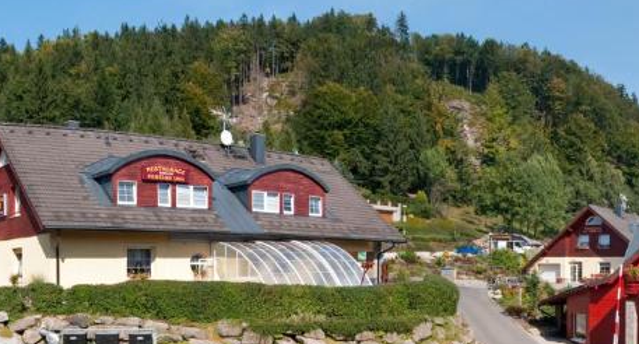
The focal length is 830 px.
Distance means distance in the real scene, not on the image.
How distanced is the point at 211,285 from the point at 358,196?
13366 mm

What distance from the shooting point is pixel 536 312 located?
3962cm

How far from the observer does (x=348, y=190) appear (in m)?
34.7

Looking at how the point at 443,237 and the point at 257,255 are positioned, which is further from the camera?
the point at 443,237

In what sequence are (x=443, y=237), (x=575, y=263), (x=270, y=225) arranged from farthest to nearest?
1. (x=443, y=237)
2. (x=575, y=263)
3. (x=270, y=225)

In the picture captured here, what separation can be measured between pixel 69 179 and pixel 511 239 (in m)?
49.0

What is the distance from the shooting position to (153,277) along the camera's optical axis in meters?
27.2

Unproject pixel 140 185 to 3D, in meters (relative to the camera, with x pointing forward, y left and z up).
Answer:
(27.94, 5.53, -0.50)

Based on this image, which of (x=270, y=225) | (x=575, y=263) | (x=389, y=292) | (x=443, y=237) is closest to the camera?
(x=389, y=292)

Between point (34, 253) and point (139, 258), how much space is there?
311cm

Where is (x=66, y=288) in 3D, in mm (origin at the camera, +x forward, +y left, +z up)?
(22620, 6345, -3054)

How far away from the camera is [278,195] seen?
31.3 m

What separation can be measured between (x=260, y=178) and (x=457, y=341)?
1040 cm

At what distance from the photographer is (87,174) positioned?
28271mm

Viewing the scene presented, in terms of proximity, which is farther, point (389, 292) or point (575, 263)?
point (575, 263)

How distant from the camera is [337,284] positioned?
26.5 metres

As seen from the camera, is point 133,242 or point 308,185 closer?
point 133,242

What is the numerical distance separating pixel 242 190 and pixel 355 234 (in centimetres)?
443

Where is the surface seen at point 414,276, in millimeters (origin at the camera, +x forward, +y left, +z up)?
(44713, -5134, -5646)

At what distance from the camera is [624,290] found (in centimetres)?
3069

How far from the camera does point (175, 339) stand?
71.1 feet

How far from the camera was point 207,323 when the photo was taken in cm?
2209

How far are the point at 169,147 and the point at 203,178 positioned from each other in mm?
3331
